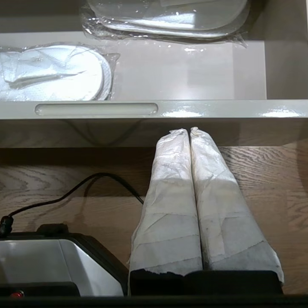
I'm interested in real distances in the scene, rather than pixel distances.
Query: What is the direct line distance between the spot at pixel (80, 194) and the spot at pixel (242, 66)? A rough figure will do.
Result: roughly 608 millimetres
Query: Looking at this photo, what's the depth of the spot at pixel (95, 189)? A rough figure will do.
Result: roughly 854 millimetres
Query: What distance is the spot at pixel (80, 194) from the camera at? A rough figure will do.
Result: roughly 855 millimetres
Query: Is the spot at pixel (293, 35) nearer the camera than the spot at pixel (274, 44) is? Reply YES or NO.
Result: YES
Query: distance between the spot at pixel (100, 76) and the spot at pixel (95, 189)? A rough figure will do.
Result: roughly 473 millimetres
Query: How far is the spot at pixel (98, 42) from where the picture was taken? A rough figure will do.
Result: roughly 499 millimetres
Query: I'd like the distance from the camera to the spot at pixel (100, 76). A rough figure will do.
Result: roughly 455 millimetres
Query: From this vantage point, how far off is the spot at pixel (242, 66)? A rough figure will do.
Result: roughly 471 millimetres
